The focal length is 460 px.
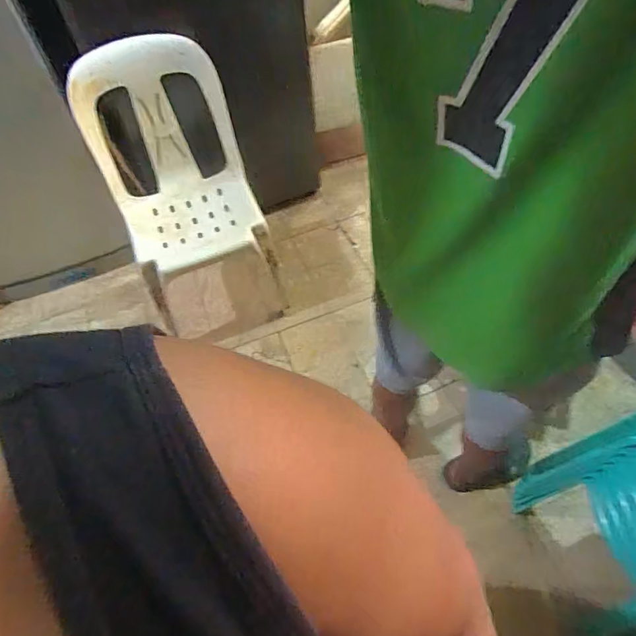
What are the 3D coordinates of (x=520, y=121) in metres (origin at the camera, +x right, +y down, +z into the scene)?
(0.169, -0.164, 0.385)

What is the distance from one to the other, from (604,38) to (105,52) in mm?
1170

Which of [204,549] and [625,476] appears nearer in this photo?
[204,549]

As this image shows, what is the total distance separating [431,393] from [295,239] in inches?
29.71

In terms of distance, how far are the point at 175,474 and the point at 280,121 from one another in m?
1.810

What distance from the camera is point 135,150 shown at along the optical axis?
1313 millimetres

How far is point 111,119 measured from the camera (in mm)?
1244

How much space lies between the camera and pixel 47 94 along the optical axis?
1.170 metres

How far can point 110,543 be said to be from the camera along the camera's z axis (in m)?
0.122

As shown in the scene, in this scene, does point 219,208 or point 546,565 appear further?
point 219,208

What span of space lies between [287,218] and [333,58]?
0.556 metres

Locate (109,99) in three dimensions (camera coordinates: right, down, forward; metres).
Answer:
(-0.548, -0.573, 1.207)

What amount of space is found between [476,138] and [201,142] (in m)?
1.084

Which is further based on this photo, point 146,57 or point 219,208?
point 219,208

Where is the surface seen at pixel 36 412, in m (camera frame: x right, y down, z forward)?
(-0.079, 0.027, 0.129)

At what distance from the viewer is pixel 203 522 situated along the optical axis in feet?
0.416

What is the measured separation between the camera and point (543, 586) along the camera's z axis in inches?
42.04

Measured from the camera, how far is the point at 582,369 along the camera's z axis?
0.603 m

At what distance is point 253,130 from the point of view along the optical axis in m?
1.799

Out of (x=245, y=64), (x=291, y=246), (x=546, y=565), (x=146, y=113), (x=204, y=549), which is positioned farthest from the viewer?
(x=291, y=246)

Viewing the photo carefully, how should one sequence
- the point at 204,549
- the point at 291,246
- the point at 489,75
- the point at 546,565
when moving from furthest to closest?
the point at 291,246 > the point at 546,565 > the point at 489,75 > the point at 204,549

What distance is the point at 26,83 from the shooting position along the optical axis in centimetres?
113.9

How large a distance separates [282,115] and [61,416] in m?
1.775
